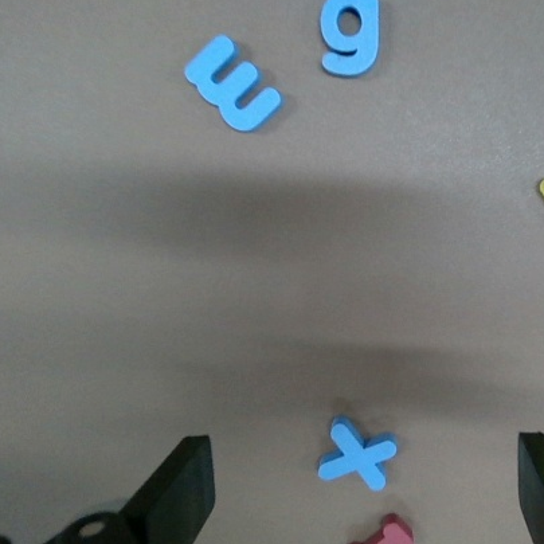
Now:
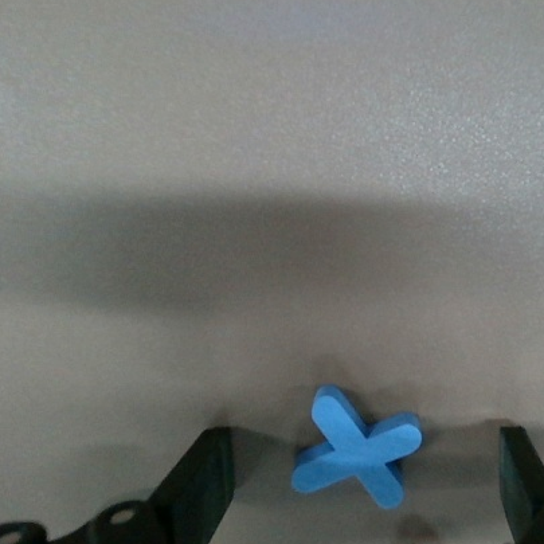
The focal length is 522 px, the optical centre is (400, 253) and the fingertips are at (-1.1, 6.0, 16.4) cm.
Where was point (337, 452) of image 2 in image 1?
[346, 456]
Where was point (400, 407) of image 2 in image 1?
[385, 429]
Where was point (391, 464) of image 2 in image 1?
[378, 463]
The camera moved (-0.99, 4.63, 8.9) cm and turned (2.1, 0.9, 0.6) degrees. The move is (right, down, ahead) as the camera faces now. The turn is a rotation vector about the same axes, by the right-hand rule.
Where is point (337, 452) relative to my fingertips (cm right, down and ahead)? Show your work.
Match in image 1: (346, 456)
Lens distortion: small, but the shift is too small to rely on once the turn is undone
Depth by eye ≈ 13.9 cm
Right of the camera = (x - centre x) * depth / focal length = (337 - 400) * 13.9 / 522 = -1.7 cm
Down from the camera = (y - centre y) * depth / focal length = (452 - 253) * 13.9 / 522 = 5.3 cm
Offset = (right, down, depth) - fingertips = (-1.7, 5.3, 13.9) - (-1.1, 6.0, 16.4) = (-0.6, -0.7, -2.5) cm
Between the fingers? yes
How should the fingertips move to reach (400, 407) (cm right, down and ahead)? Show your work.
Match in image 1: (385, 429)
Lens distortion: small
With the camera's turn undone = (385, 429) rotated by (-2.1, -0.9, -0.6) degrees = (379, 451)
Disparity in y = 451 - 407 = 44 px
Pixels from centre = 451 - 253 = 198 px
Depth = (focal length * move down - pixels from centre * move ahead) / disparity = (522 * 4.63 - 198 * 8.9) / 44 = (2416.86 - 1762.2) / 44 = 654.66 / 44 = 14.9 cm
Right of the camera = (x - centre x) * depth / focal length = (400 - 400) * 14.9 / 522 = 0.0 cm
Down from the camera = (y - centre y) * depth / focal length = (407 - 253) * 14.9 / 522 = 4.4 cm
Offset = (right, down, depth) - fingertips = (0.0, 4.4, 14.9) - (-1.1, 6.0, 16.4) = (1.1, -1.6, -1.5) cm
Between the fingers? maybe
